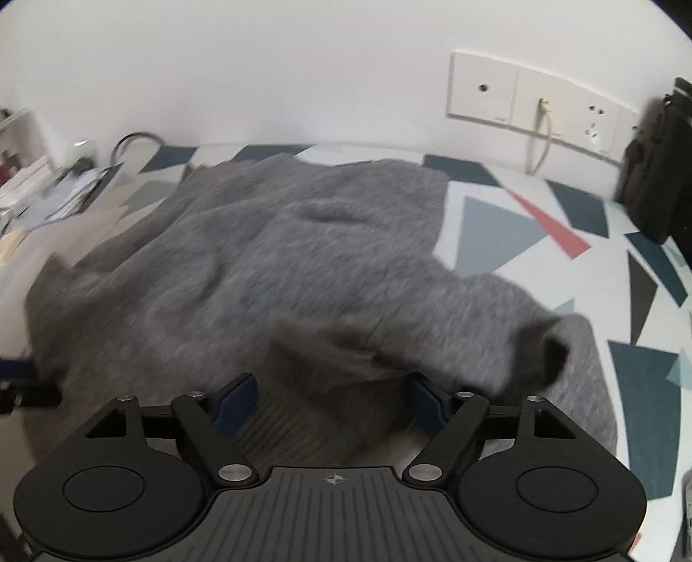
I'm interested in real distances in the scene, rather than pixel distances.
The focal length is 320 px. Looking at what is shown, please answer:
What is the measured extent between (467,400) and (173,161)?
1.754 ft

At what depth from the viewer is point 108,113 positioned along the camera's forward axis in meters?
0.437

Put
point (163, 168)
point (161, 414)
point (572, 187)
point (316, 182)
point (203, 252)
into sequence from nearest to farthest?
1. point (161, 414)
2. point (203, 252)
3. point (316, 182)
4. point (572, 187)
5. point (163, 168)

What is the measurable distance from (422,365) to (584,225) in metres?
0.340

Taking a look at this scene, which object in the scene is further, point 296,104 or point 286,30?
point 296,104

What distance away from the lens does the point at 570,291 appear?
9.21 inches

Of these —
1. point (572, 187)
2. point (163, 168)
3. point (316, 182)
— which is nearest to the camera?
point (316, 182)

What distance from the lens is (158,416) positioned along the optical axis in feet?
0.260

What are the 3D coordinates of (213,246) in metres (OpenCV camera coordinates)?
(-0.094, -0.044, 0.242)

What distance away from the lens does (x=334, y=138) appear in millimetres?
426

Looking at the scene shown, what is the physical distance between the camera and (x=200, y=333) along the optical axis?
0.590 feet

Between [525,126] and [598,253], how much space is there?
0.644ft

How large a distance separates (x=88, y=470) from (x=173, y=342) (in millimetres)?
139

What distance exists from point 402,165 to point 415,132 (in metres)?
0.131

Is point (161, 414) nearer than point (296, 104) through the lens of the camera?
Yes

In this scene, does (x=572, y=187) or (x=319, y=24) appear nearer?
(x=319, y=24)

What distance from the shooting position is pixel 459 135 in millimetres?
373

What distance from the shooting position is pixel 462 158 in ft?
1.298

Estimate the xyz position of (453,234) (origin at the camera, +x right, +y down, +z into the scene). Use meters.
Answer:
(0.116, -0.063, 0.286)

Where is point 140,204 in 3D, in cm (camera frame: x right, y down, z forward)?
(-25.6, -13.1, 36.6)

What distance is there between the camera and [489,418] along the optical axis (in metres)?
0.081

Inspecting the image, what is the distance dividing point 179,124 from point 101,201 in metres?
0.185

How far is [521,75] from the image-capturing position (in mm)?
278
